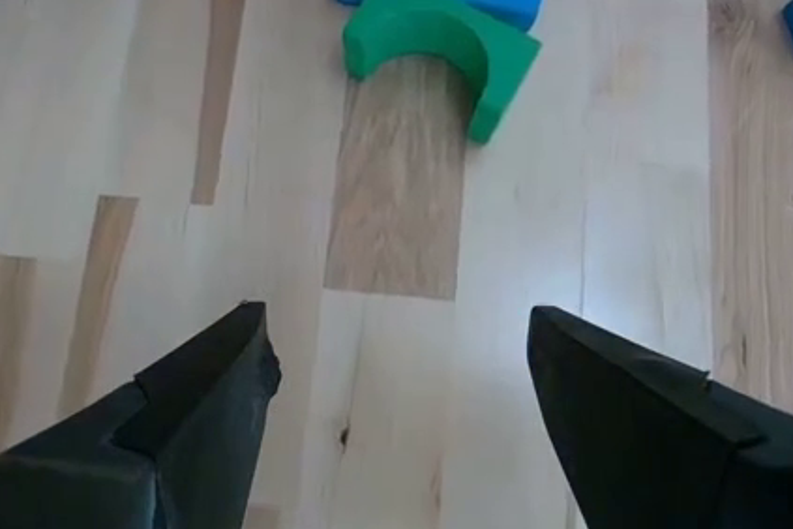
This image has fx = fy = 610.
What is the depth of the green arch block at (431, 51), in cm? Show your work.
True size: about 6.0 cm
Edge pixels: (356, 11), (515, 96)
Apparent size = sqrt((515 - 356)^2 + (96 - 11)^2) = 180 px
Depth = focal length * true size / apparent size = 610 * 6.0 / 180 = 20.3 cm
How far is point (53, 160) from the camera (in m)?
0.230
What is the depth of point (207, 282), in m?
0.217
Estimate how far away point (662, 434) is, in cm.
6.7
